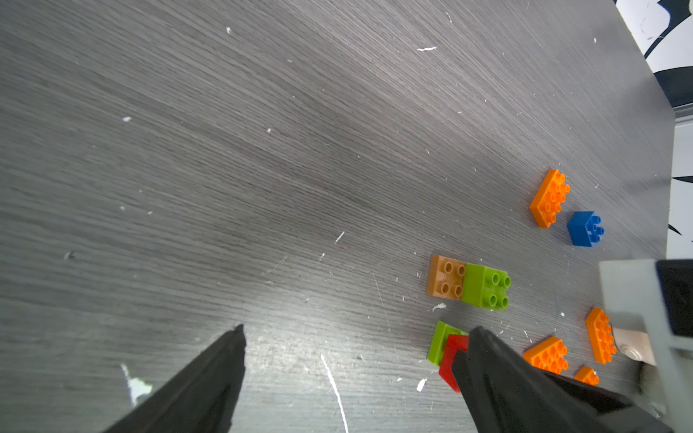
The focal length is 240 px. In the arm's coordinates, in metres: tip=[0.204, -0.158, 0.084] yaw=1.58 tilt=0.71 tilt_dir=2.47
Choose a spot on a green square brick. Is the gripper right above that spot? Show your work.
Green square brick: at (487, 281)
Spot straight below the gripper: (299, 297)
Offset right in the picture ≈ 0.148 m
Offset up in the picture ≈ 0.000 m
Picture right, in the arm's axes = (cos(yaw), sin(yaw)) = (cos(1.58), sin(1.58)) = (-0.009, 1.000)
Picture up, in the arm's axes = (-sin(yaw), cos(yaw)) = (-1.000, -0.009)
Move = offset right * picture right + offset up * picture up = 0.148 * (-0.009, 1.000) + 0.000 * (-1.000, -0.009) = (-0.001, 0.148) m
Target = tip + move = (0.204, -0.158) + (-0.001, 0.148) = (0.203, -0.010) m
Distance to move = sqrt((-0.001)^2 + 0.148^2) = 0.148 m
Lined up (within 0.02 m)? 0.148 >= 0.02, so no
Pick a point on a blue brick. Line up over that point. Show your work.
Blue brick: at (585, 230)
Spot straight below the gripper: (299, 297)
Offset right in the picture ≈ 0.357 m
Offset up in the picture ≈ 0.036 m
Picture right, in the arm's axes = (cos(yaw), sin(yaw)) = (cos(1.58), sin(1.58)) = (-0.009, 1.000)
Picture up, in the arm's axes = (-sin(yaw), cos(yaw)) = (-1.000, -0.009)
Move = offset right * picture right + offset up * picture up = 0.357 * (-0.009, 1.000) + 0.036 * (-1.000, -0.009) = (-0.039, 0.357) m
Target = tip + move = (0.204, -0.158) + (-0.039, 0.357) = (0.165, 0.199) m
Distance to move = sqrt((-0.039)^2 + 0.357^2) = 0.359 m
Lined up to begin with (within 0.02 m)? 0.359 >= 0.02, so no
